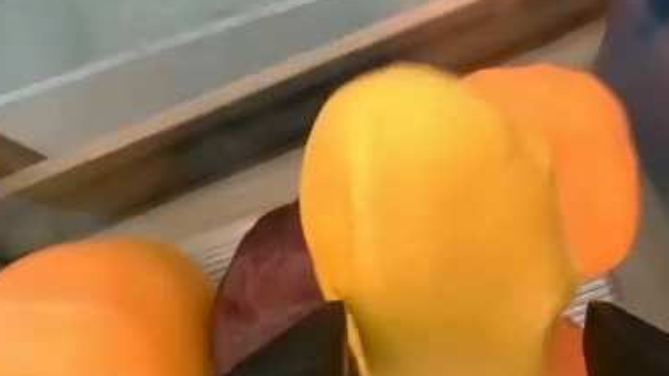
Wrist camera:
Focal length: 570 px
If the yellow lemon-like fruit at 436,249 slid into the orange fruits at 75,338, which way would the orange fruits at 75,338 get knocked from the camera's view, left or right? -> left
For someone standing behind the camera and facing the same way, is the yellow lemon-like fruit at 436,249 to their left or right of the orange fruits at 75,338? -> right
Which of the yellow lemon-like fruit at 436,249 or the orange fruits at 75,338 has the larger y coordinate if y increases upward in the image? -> the yellow lemon-like fruit
